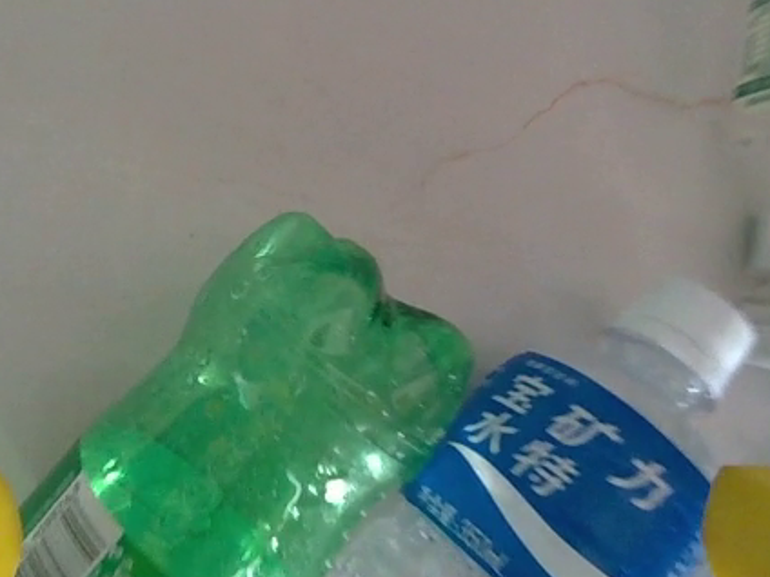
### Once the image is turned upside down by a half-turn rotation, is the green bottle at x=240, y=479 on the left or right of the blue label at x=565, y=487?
Right

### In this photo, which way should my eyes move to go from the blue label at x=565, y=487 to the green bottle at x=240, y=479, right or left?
Left

